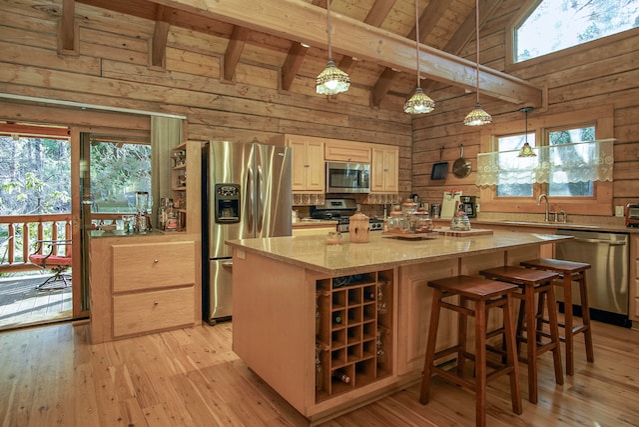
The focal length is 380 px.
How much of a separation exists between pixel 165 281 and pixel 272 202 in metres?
1.25

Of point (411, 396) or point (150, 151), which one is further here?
point (150, 151)

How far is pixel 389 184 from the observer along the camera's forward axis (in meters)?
5.59

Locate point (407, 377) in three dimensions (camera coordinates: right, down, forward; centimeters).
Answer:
(55, 103, 236)

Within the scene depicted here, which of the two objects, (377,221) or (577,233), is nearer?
(577,233)

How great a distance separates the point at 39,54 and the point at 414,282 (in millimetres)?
3770

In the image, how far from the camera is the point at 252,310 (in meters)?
2.42

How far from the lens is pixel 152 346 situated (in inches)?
120

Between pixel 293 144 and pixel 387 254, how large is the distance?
291cm

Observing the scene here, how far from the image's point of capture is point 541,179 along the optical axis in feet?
14.9

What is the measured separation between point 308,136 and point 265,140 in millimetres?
552

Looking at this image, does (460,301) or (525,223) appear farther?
(525,223)

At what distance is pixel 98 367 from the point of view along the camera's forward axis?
2656 mm

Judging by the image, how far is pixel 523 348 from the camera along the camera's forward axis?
2988 millimetres

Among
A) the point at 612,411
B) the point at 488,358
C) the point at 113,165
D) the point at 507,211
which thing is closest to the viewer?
the point at 612,411

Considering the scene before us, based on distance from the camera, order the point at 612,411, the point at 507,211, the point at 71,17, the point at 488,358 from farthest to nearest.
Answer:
1. the point at 507,211
2. the point at 71,17
3. the point at 488,358
4. the point at 612,411

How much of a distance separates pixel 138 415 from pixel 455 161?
16.2 feet

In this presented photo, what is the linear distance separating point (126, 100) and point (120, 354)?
7.95ft

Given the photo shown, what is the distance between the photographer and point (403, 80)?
5.73 meters

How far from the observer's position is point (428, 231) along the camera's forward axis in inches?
113

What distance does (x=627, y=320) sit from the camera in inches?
137

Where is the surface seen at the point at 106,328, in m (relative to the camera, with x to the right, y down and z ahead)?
(-1.77, 0.96, 3.14)

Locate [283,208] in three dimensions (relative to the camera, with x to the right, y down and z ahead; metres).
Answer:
(-0.38, -0.05, 3.97)
